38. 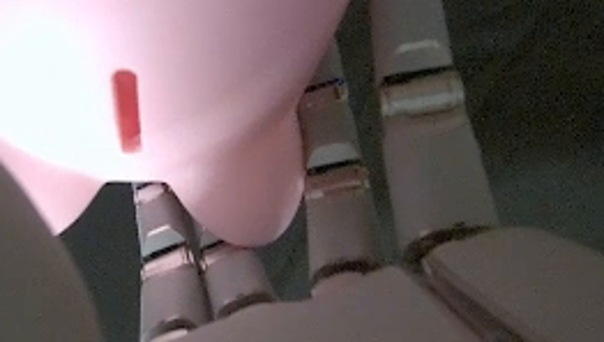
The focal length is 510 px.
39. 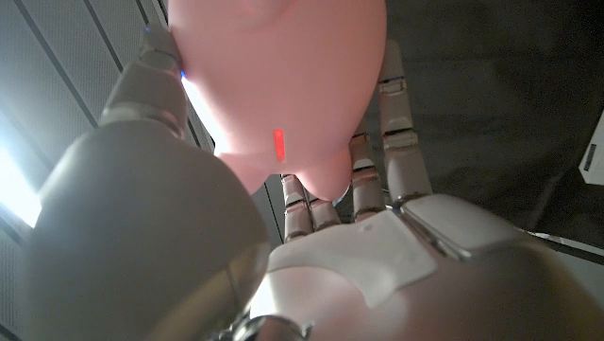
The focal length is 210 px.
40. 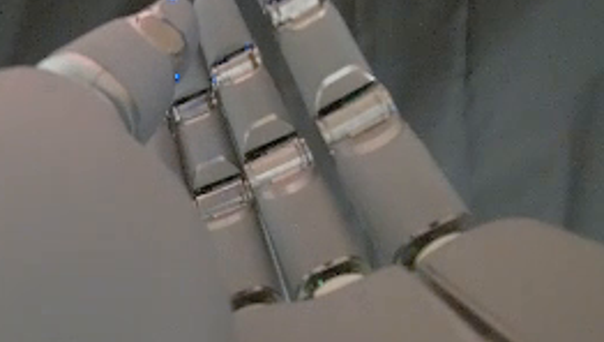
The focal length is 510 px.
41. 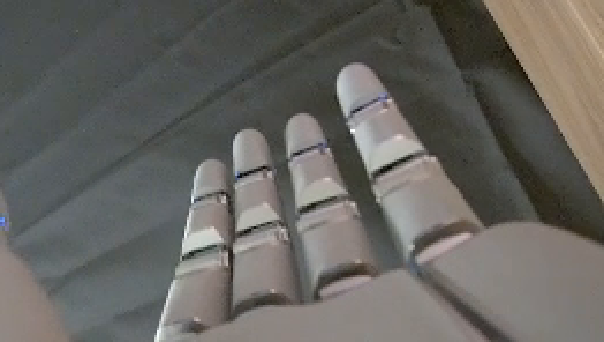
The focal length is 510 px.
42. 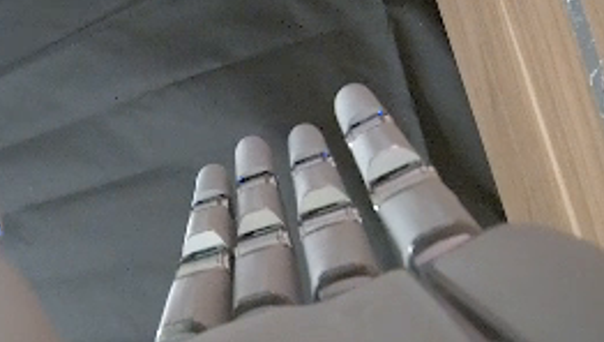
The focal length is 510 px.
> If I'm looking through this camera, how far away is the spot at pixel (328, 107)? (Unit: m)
0.603
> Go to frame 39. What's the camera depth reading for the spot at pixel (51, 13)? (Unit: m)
0.504
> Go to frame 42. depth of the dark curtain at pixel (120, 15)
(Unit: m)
0.609
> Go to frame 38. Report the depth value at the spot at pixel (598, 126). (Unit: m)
0.547
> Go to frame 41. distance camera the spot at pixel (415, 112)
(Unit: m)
0.601
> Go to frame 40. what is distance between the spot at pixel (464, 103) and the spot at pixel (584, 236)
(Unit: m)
0.158
